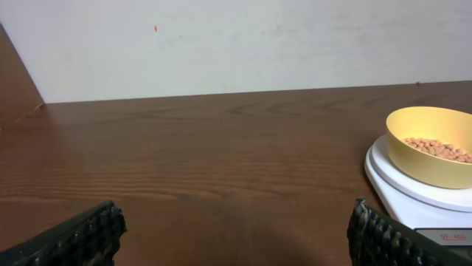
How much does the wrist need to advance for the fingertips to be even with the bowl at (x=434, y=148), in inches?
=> ~7.2 in
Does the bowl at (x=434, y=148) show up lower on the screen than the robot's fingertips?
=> No
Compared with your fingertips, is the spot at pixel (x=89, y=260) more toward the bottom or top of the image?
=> Bottom
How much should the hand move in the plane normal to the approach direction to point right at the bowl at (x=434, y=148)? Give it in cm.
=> Right: 24.2 cm, then down: 7.3 cm
